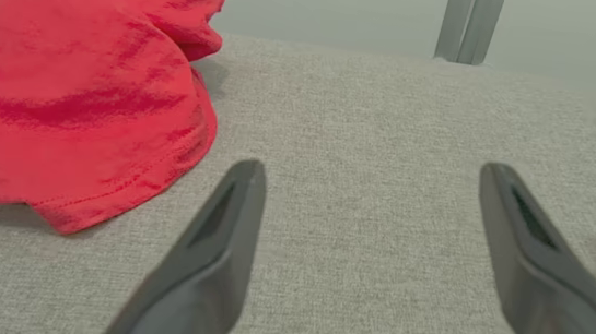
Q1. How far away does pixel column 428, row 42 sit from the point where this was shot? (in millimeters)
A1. Somewhere near 733 mm.

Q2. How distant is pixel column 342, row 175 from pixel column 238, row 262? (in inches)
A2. Close to 7.8 in.

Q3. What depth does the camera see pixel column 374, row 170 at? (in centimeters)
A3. The camera is 28.9 cm from pixel column 374, row 170.

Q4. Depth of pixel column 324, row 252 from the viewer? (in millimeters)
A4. Roughly 240 mm.

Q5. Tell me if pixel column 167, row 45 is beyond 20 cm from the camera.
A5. Yes.

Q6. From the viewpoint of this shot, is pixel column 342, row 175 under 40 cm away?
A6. Yes.

